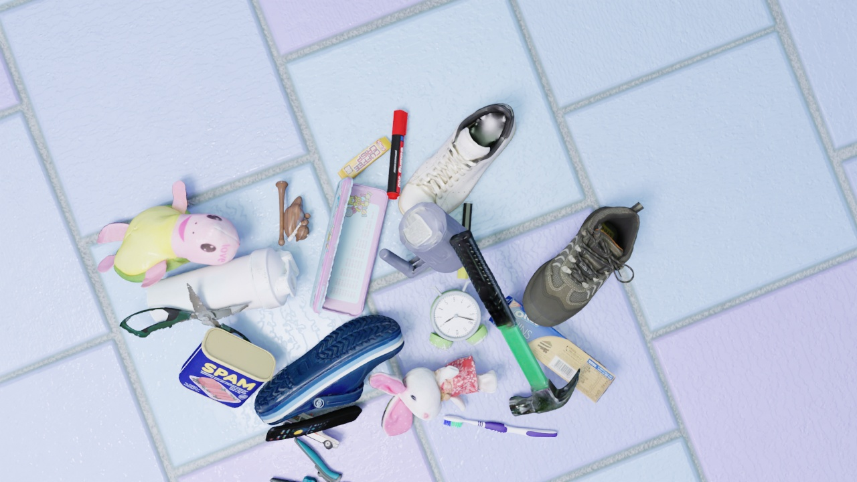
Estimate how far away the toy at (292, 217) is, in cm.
97.7
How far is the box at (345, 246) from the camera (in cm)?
95.3
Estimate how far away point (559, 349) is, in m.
0.947
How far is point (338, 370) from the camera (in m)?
0.903
